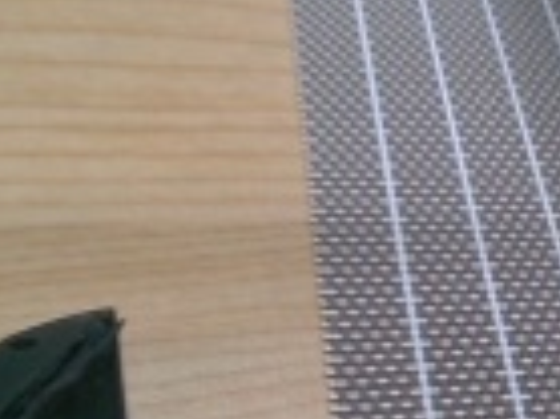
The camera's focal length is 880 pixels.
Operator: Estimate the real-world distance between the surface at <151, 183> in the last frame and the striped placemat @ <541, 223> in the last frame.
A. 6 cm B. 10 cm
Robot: A
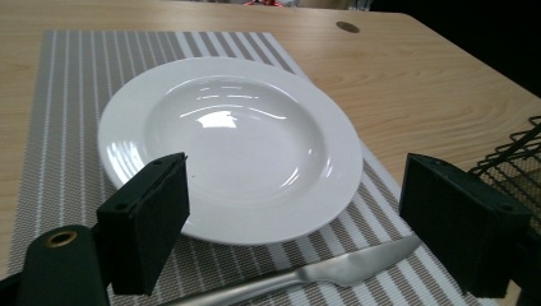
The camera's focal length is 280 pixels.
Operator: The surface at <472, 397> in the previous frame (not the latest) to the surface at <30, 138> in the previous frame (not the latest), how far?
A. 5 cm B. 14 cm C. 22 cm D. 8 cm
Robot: D
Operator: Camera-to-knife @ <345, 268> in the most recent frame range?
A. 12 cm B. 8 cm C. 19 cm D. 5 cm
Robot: C
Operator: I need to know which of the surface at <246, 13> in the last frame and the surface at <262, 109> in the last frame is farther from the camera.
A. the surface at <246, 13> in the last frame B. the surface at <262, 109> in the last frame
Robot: A
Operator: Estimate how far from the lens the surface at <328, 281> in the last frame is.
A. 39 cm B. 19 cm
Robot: B
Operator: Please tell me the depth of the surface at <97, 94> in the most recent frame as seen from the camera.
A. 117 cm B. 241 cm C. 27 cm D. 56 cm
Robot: C
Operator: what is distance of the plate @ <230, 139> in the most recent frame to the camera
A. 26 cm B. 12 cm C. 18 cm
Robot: A
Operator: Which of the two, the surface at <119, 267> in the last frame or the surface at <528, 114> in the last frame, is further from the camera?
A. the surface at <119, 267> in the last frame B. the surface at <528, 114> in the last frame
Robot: B
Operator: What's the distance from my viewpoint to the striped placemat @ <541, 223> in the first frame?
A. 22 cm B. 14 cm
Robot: B
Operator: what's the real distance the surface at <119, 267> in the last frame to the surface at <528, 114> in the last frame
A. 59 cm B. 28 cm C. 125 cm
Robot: A
